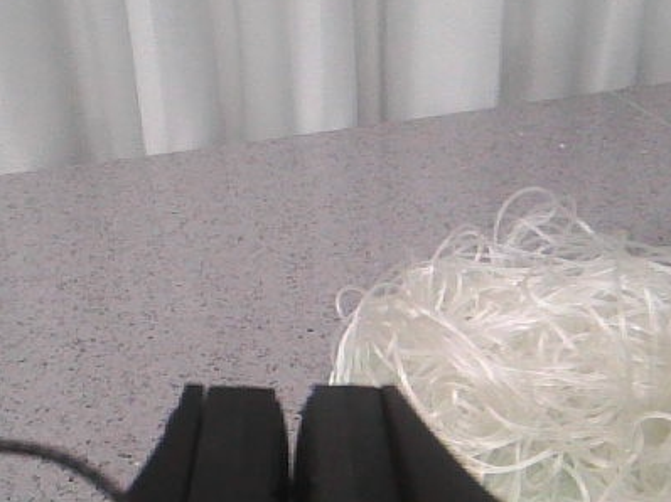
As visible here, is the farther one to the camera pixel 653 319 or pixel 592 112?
pixel 592 112

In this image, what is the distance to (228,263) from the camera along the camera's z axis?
1.666ft

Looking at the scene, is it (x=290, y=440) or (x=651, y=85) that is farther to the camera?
(x=651, y=85)

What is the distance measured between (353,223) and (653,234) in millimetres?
186

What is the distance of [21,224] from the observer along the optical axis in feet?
1.83

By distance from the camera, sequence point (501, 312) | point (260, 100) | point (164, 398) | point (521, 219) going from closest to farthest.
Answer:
1. point (501, 312)
2. point (164, 398)
3. point (521, 219)
4. point (260, 100)

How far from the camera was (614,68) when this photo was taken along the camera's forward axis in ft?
2.45

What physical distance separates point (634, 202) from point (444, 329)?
0.987 ft

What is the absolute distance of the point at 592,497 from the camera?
0.968 feet

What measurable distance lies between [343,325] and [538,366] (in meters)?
0.16

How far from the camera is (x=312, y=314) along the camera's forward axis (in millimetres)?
457

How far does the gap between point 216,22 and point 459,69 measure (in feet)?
0.68

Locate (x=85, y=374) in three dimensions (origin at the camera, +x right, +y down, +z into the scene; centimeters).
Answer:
(-12.7, 6.3, 41.5)

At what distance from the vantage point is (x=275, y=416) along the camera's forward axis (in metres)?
0.11

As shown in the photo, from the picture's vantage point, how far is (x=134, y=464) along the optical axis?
0.36 metres

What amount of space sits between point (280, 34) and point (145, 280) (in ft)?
0.89

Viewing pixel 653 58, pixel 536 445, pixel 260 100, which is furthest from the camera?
pixel 653 58

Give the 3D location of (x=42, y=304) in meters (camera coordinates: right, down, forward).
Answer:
(-0.169, 0.031, 0.473)

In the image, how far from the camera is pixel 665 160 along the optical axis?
622 mm

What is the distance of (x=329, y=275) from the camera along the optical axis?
492 mm

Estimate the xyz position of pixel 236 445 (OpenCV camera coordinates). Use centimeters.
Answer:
(-1.2, 2.4, 10.3)

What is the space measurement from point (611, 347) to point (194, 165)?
404mm
